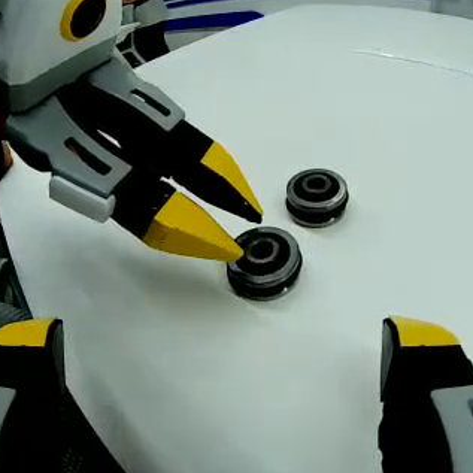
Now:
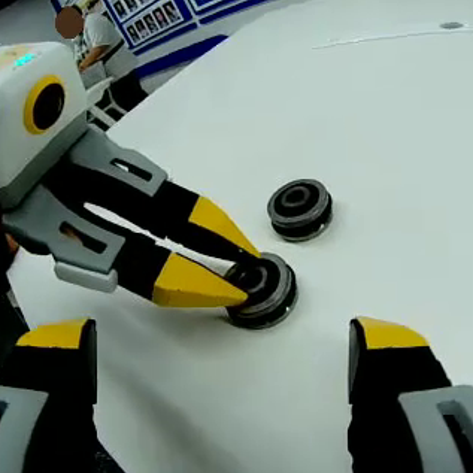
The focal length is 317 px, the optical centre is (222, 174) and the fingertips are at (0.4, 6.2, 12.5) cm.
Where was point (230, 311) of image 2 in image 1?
[229, 274]
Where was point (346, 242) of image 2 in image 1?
[358, 237]
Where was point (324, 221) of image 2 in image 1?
[338, 214]
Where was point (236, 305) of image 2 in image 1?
[235, 266]
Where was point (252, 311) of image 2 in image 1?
[254, 281]
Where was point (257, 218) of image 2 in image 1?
[272, 193]
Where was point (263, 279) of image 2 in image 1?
[273, 253]
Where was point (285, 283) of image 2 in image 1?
[292, 262]
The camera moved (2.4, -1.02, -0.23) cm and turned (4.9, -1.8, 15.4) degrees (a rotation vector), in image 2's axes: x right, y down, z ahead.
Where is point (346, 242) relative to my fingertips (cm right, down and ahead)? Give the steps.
Same point in image 1: (358, 237)
Lens distortion: too large to triangulate
Estimated depth ≈ 18.1 cm
Right of the camera ≈ 7.7 cm
Down from the camera ≈ 4.2 cm
Offset = (right, down, depth) - fingertips = (7.7, 4.2, 18.1) - (0.4, 6.2, 12.5) = (7.3, -2.0, 5.6) cm
Between the fingers? no
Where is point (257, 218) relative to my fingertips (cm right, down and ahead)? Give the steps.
Same point in image 1: (272, 193)
Lens distortion: small
Corrected for the turn = (272, 193) rotated by (-4.9, 1.8, -15.4) degrees = (289, 205)
Parallax in x = 289 - 257 = 32 px
Pixels from centre = 289 - 222 = 67 px
Depth = (focal length * move right - pixels from centre * move ahead) / parallax = (317 * 2.4 - 67 * (-0.23)) / 32 = (760.8 - (-15.41)) / 32 = 776.21 / 32 = 24.3 cm
Right of the camera = (x - centre x) * depth / focal length = (257 - 222) * 24.3 / 317 = 2.7 cm
Down from the camera = (y - centre y) * depth / focal length = (218 - 174) * 24.3 / 317 = 3.4 cm
Offset = (right, down, depth) - fingertips = (2.7, 3.4, 24.3) - (0.4, 6.2, 12.5) = (2.3, -2.8, 11.8) cm
Between the fingers? no
